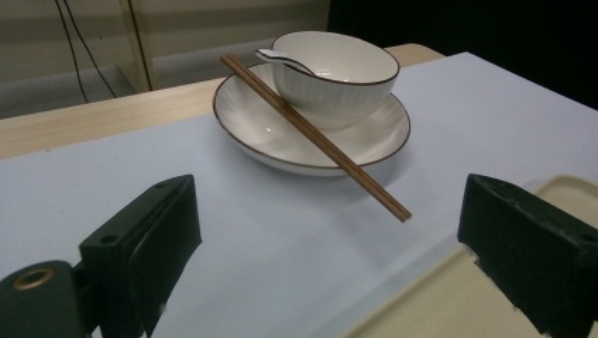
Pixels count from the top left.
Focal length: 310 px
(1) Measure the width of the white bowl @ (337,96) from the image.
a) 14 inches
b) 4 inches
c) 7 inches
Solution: b
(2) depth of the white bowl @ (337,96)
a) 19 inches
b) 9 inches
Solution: b
